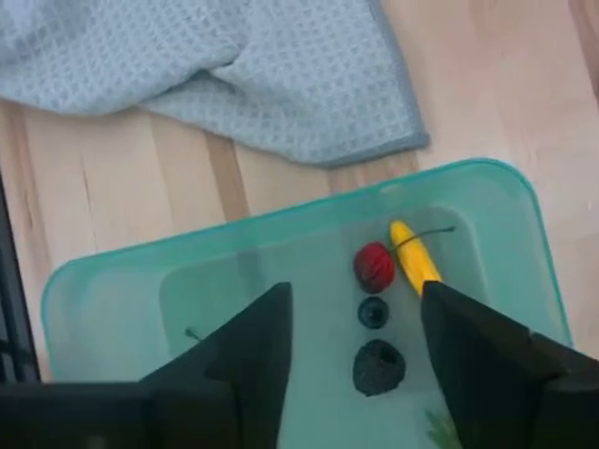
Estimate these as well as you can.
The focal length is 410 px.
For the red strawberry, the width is 0.02 m.
